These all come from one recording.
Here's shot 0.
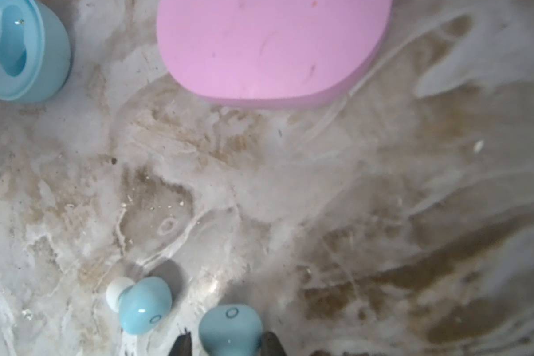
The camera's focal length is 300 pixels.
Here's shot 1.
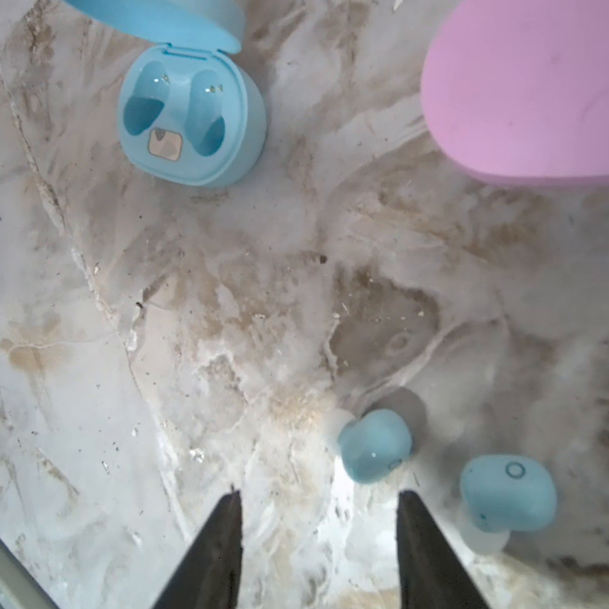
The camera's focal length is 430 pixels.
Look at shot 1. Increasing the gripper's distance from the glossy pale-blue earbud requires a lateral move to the left.
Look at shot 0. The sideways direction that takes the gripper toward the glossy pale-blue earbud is left.
